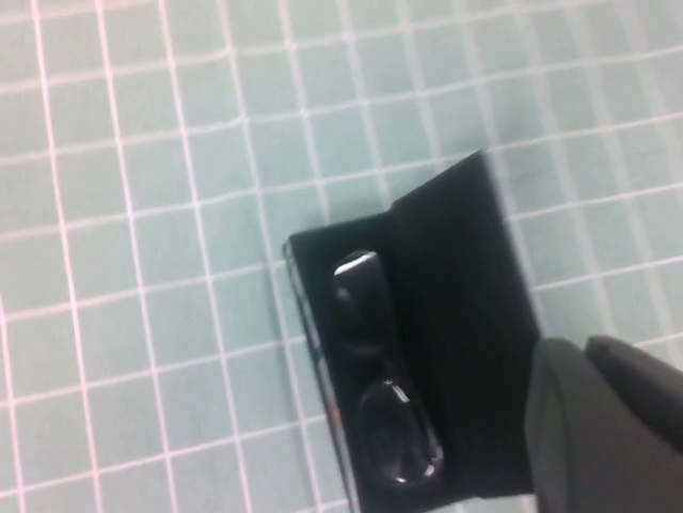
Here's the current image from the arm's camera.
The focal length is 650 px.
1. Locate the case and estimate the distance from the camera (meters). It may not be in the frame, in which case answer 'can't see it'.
(x=464, y=309), 0.340 metres
